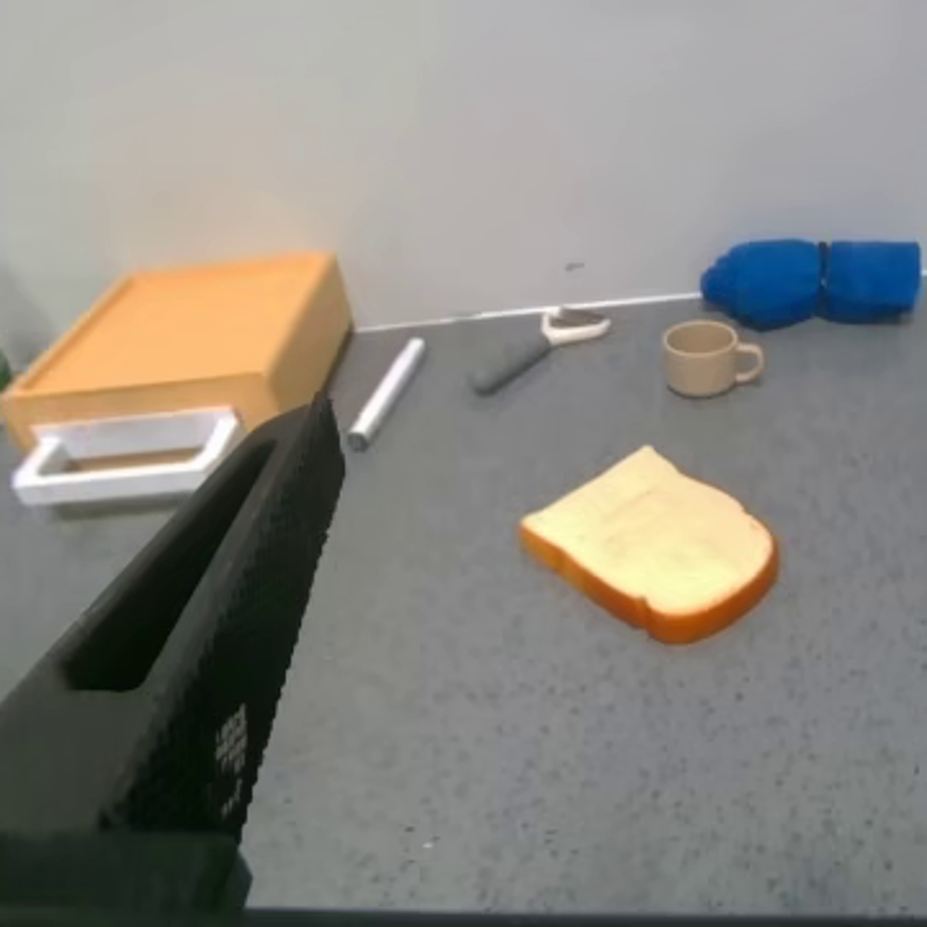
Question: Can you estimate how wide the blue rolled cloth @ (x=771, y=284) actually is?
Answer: 9.7 cm

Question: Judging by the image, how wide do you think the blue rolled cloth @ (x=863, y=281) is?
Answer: 7.3 cm

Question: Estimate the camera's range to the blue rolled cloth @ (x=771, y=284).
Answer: 68.1 cm

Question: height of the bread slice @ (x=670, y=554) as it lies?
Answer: 2.1 cm

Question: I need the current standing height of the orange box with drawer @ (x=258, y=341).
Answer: 8.0 cm

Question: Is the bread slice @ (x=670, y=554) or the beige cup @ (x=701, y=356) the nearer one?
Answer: the bread slice

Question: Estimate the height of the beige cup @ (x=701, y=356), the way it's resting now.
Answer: 3.8 cm

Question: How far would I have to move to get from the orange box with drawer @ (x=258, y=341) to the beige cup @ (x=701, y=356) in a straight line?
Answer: 32.9 cm

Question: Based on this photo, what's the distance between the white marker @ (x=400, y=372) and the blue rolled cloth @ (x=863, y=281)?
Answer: 38.0 cm

